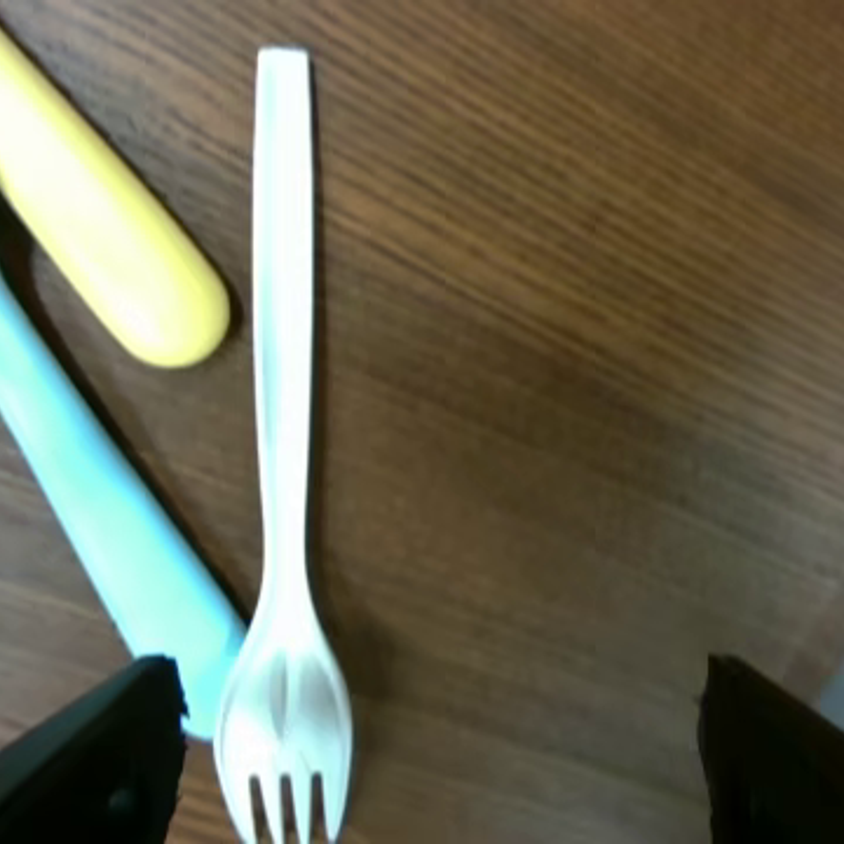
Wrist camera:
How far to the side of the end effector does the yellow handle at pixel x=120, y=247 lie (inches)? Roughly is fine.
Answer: 2 in to the left
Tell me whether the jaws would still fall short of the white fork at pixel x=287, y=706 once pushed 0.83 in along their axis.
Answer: Yes
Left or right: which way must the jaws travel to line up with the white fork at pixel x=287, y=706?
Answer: Left
